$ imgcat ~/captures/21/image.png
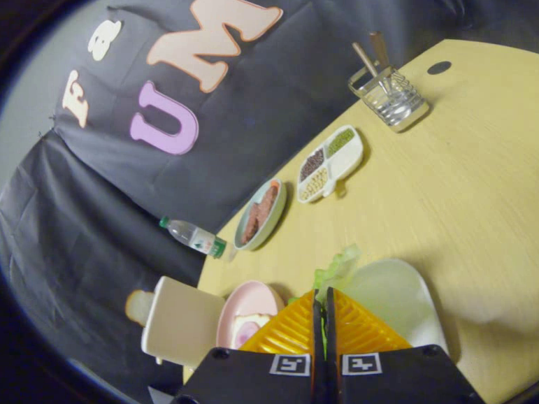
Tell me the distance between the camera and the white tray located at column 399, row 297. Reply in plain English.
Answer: The white tray located at column 399, row 297 sits about 16.5 cm away.
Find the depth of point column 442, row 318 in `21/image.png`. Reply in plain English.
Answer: About 12.0 cm.
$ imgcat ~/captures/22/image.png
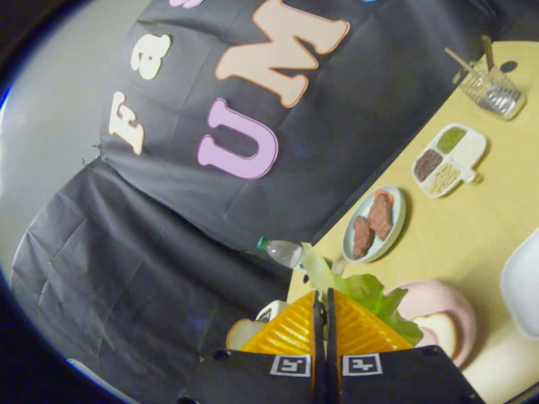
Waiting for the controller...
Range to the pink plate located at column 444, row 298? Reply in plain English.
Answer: Estimated at 20.5 cm.
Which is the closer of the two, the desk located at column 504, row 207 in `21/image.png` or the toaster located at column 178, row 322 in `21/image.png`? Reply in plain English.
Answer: Looks like the desk.
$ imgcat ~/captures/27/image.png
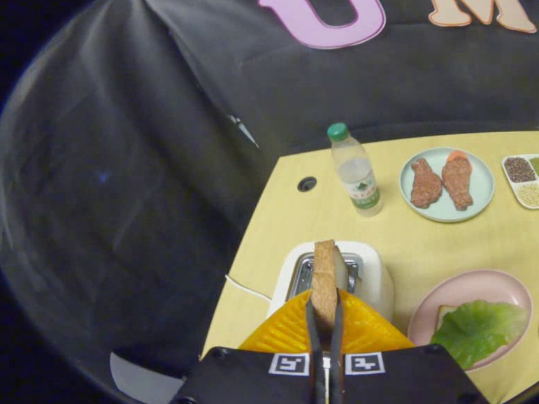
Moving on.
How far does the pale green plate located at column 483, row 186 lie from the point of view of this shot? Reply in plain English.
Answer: That's 31.5 cm.
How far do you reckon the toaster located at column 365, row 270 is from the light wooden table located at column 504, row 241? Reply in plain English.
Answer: ~30.8 cm
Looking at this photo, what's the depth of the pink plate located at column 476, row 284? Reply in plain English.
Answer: The camera is 22.5 cm from the pink plate located at column 476, row 284.
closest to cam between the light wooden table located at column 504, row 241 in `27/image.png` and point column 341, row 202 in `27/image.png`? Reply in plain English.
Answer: It looks like the light wooden table located at column 504, row 241 in `27/image.png` is nearer.
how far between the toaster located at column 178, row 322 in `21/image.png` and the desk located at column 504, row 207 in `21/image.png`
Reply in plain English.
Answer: My estimate is 54.4 cm.
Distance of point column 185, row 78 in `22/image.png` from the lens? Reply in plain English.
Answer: Approximately 71.3 cm.
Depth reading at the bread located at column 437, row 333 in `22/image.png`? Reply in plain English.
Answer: 17.6 cm, roughly.
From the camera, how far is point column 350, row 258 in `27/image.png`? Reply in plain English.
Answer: About 23.5 cm.
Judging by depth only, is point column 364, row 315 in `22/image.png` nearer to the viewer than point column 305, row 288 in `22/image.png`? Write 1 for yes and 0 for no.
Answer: 1
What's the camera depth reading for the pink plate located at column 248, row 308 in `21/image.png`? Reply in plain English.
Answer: Around 38.4 cm.
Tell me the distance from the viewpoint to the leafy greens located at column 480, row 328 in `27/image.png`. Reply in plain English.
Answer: The leafy greens located at column 480, row 328 in `27/image.png` sits about 17.1 cm away.
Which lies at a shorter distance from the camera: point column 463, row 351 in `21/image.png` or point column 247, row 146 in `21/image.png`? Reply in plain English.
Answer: I'd say point column 463, row 351 in `21/image.png`.
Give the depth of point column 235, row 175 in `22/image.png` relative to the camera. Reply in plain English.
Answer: Depth: 91.6 cm.
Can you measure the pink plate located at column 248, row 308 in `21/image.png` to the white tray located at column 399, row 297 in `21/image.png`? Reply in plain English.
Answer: Close to 29.7 cm.
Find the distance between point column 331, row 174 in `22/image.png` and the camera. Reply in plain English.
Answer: 79.7 cm or so.
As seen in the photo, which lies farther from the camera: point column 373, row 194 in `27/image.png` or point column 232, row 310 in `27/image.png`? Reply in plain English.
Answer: It's point column 232, row 310 in `27/image.png`.
